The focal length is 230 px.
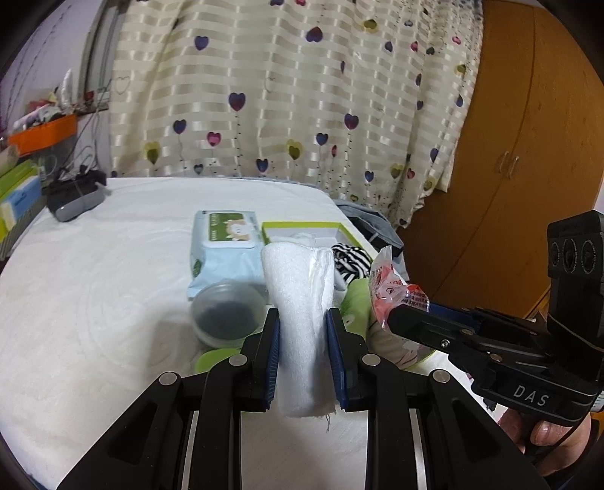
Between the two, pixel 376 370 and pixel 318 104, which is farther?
pixel 318 104

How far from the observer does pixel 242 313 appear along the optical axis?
0.657 feet

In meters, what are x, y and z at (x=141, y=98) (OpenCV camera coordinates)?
(-0.440, -0.433, 0.411)

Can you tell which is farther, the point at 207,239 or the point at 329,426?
the point at 207,239

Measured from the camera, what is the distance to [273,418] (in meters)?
0.18

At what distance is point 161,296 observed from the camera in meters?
0.25

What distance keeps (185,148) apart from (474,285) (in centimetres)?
118.0

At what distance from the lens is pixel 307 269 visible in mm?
131

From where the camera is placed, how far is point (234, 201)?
467mm

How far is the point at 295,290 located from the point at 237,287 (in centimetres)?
11.4

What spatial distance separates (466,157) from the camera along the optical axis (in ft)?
2.46

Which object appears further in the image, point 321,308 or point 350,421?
point 350,421

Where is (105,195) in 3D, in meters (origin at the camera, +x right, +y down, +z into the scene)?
(-0.452, -0.140, 0.380)

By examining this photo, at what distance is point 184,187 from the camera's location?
0.47m

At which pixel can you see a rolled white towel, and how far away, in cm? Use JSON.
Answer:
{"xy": [300, 302], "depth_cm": 11.6}

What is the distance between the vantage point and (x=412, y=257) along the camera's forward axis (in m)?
1.10

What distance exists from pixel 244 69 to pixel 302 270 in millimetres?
705

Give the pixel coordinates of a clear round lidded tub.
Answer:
[227, 315]

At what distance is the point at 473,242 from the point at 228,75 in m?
1.09
